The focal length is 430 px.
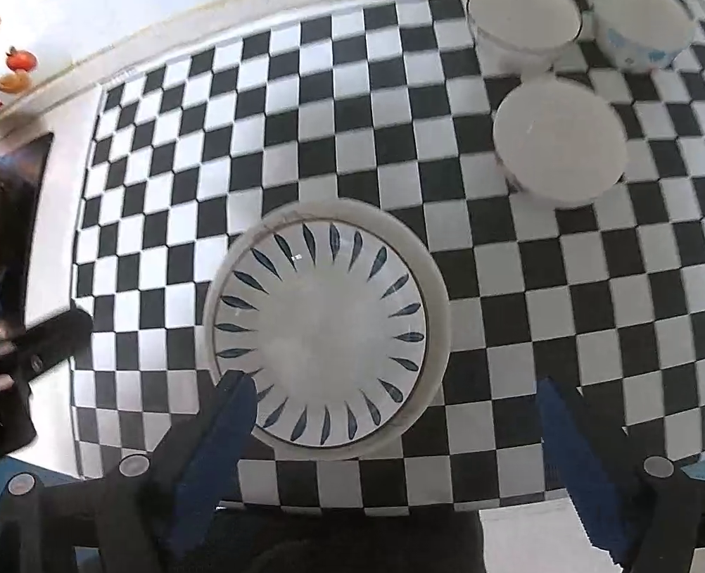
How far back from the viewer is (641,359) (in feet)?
1.082

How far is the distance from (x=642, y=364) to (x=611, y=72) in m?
0.324

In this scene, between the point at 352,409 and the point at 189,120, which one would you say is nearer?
the point at 352,409

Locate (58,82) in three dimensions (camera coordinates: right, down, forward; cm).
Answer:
(-51.4, -33.4, 54.6)

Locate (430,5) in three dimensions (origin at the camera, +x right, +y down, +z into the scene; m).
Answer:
(0.092, -0.354, 0.453)

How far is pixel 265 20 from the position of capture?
0.509 meters

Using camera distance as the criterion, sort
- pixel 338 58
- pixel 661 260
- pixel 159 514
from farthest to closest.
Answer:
pixel 338 58
pixel 661 260
pixel 159 514

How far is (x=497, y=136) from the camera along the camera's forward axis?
34.4 centimetres

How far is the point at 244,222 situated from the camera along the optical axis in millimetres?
451

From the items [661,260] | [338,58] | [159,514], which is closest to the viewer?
[159,514]

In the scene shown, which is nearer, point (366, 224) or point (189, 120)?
point (366, 224)

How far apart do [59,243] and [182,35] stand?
13.91 inches

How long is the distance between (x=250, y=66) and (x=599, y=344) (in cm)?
52.1

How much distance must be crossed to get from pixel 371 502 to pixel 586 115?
1.340 feet

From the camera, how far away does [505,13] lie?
358 millimetres

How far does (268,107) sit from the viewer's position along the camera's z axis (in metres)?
0.477

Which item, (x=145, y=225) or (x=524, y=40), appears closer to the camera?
(x=524, y=40)

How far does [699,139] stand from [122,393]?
727mm

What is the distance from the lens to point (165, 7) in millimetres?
452

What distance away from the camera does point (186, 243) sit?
18.35 inches

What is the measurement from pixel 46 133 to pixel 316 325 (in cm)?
62.9

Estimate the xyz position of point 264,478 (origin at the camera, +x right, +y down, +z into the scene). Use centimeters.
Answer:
(-9.0, 19.0, 39.1)

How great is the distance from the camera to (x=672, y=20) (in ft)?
1.006
